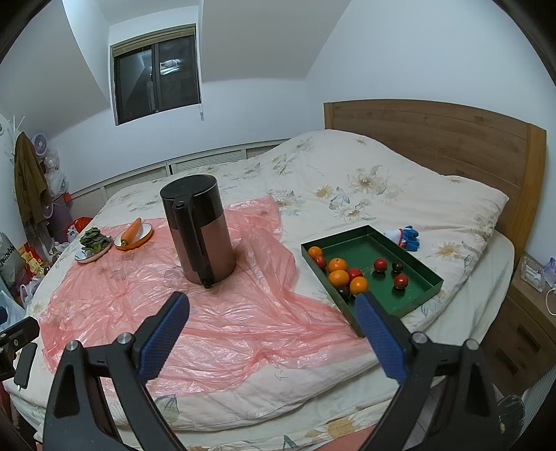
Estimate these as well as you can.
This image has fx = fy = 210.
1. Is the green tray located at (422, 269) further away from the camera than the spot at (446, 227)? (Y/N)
N
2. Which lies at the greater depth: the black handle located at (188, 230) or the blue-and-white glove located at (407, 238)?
The blue-and-white glove is further.
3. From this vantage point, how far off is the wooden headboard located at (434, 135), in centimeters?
About 83.3 cm from the camera.
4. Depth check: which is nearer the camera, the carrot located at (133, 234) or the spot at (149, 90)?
It's the carrot located at (133, 234).
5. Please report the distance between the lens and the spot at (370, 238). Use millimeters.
The depth is 576 mm.
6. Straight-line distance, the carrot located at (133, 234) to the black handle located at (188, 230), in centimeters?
Roughly 47.9 cm in a straight line.
